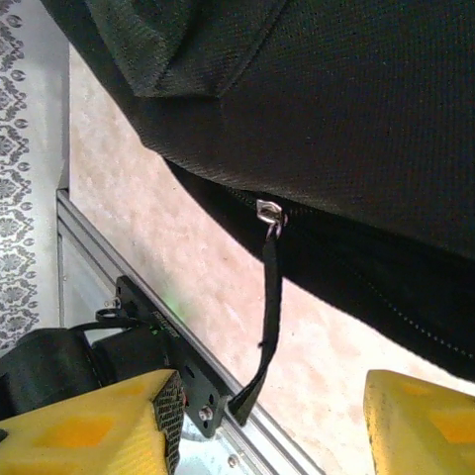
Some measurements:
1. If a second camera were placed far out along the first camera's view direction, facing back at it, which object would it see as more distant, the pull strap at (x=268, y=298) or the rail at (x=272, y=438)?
the pull strap
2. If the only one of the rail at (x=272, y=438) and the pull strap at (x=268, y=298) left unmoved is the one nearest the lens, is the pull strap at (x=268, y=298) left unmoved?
yes
